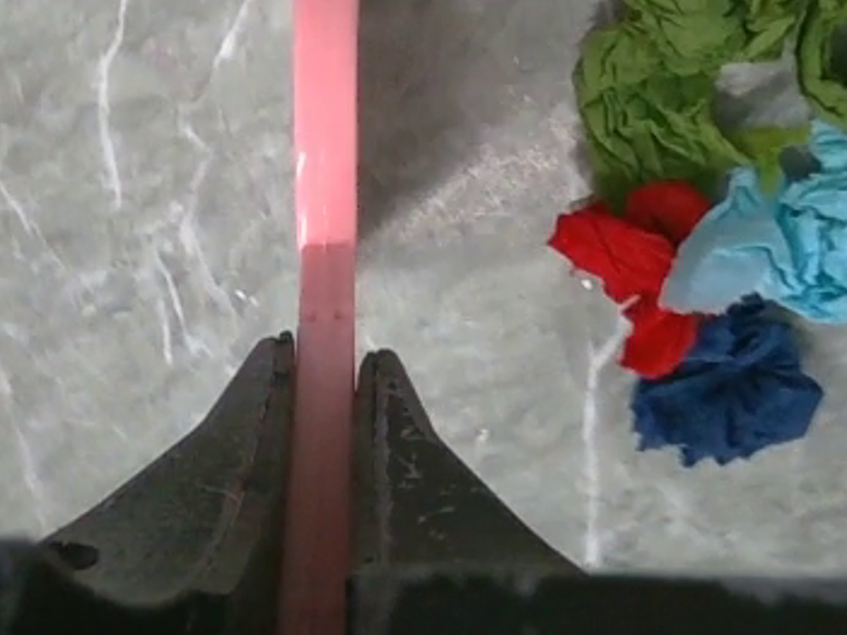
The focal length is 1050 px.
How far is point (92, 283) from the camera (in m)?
0.324
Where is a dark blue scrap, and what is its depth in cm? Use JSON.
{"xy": [727, 406], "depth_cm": 26.9}
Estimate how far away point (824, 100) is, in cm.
22.5
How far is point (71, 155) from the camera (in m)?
0.303
